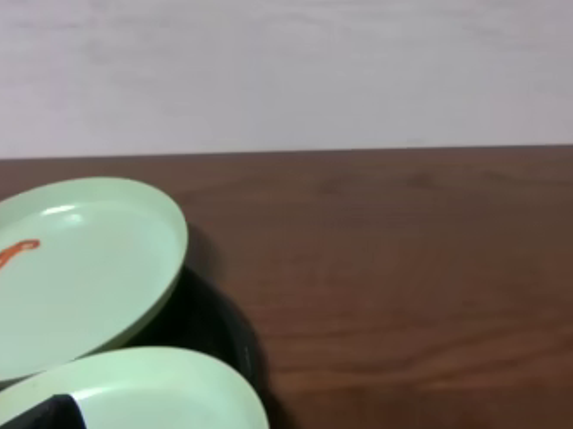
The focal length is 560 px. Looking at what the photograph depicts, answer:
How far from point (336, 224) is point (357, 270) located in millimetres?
76

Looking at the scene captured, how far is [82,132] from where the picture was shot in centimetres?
63.1

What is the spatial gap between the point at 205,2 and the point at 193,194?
0.18 metres

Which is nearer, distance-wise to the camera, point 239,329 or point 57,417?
point 57,417

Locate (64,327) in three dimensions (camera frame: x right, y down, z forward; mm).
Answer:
(-139, 72, 369)

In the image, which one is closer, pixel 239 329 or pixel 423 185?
pixel 239 329

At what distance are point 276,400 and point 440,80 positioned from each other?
0.39m

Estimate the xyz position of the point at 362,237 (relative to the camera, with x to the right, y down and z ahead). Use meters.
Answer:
(0.065, 0.020, 0.470)

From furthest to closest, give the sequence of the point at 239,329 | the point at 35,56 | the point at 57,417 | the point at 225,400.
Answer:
the point at 35,56 → the point at 239,329 → the point at 225,400 → the point at 57,417

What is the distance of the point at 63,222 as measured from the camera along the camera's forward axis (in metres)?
0.45

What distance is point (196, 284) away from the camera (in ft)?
1.33

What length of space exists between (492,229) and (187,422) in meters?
0.30

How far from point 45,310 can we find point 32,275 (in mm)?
39

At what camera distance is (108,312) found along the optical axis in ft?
1.22

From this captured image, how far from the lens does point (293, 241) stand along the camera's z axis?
474 millimetres

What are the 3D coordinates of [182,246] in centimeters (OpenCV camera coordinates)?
(-6.8, 2.2, 38.7)

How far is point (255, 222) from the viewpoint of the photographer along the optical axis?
50.6cm

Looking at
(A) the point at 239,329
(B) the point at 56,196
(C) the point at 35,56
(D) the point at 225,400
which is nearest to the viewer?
(D) the point at 225,400

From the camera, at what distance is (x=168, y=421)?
287 mm

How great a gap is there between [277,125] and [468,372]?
36.3cm

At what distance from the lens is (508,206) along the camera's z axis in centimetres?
49.6

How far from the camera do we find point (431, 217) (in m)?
0.49
